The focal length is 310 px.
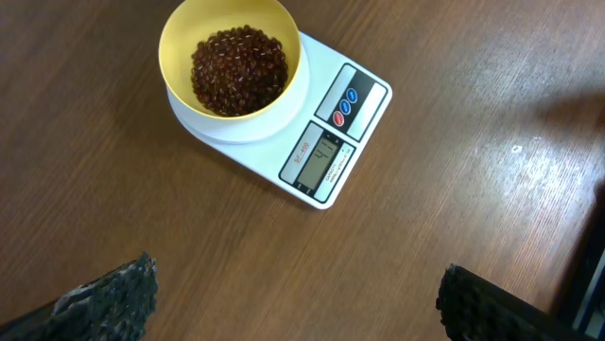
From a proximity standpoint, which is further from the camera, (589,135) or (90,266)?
(589,135)

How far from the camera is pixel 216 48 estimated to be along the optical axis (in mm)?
295

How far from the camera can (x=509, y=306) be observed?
0.07m

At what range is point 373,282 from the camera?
0.32 m

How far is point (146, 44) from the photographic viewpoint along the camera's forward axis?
347 millimetres

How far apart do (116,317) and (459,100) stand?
1.207 ft

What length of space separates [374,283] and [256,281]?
12.2cm

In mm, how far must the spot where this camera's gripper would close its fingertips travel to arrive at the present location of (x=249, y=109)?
220

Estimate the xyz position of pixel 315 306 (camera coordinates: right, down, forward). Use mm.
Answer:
(12, 137, 312)

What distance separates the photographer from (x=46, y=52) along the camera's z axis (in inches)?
13.55

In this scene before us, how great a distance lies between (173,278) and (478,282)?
0.996 ft

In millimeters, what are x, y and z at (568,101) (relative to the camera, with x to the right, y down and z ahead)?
(303, -79, 347)

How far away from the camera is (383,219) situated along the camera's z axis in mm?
325

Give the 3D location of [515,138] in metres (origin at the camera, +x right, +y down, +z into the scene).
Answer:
(0.237, -0.036, 0.340)

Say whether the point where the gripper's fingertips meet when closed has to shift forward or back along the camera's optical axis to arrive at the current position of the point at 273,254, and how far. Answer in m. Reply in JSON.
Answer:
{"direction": "forward", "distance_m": 0.223}

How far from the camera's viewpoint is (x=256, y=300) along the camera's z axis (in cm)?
31.1

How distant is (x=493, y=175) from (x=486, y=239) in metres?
0.07

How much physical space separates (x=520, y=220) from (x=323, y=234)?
8.38 inches

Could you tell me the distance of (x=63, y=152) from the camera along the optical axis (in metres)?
0.33

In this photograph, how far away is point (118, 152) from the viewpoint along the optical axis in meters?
0.33

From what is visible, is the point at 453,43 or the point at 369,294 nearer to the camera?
the point at 369,294

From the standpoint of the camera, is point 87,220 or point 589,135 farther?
point 589,135

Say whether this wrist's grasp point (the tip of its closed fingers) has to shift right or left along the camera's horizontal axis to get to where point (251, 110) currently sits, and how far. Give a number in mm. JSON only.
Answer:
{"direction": "left", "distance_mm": 47}

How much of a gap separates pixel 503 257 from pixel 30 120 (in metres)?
0.53

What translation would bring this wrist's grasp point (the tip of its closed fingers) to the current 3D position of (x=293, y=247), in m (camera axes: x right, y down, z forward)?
(-0.009, 0.046, 0.224)
